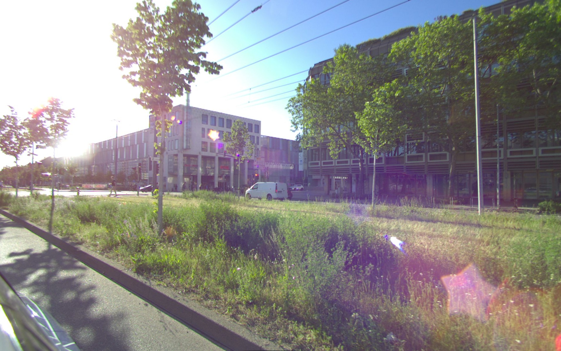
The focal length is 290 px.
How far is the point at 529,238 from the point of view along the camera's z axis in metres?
7.29

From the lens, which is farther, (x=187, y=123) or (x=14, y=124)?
(x=187, y=123)

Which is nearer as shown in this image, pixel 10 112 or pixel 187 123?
pixel 10 112

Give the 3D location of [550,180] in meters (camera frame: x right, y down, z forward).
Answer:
(31.42, 0.64, 33.38)

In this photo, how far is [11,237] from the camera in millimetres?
8066

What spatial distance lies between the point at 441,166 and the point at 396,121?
2522cm

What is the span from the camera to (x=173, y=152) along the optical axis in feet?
242

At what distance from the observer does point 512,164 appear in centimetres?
3032

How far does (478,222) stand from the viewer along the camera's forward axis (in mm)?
11269

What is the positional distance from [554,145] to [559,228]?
26049mm

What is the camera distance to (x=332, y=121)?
32.6 m

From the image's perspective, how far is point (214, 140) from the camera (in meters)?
78.7

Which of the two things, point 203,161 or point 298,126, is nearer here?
point 298,126

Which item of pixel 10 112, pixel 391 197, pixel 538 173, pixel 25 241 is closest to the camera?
pixel 25 241

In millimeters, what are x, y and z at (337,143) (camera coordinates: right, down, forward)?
(9271, -4600, 43969)

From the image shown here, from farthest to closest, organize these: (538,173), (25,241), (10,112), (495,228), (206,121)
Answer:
(206,121) → (538,173) → (10,112) → (495,228) → (25,241)

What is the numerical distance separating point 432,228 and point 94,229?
9.85m

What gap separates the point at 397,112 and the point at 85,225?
1315cm

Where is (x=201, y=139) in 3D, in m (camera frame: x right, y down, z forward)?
(-19.60, -8.73, 76.04)

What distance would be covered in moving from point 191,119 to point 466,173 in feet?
201

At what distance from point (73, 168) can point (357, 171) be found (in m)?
57.1

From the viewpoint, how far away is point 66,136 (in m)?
13.9

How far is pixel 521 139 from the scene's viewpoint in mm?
30012
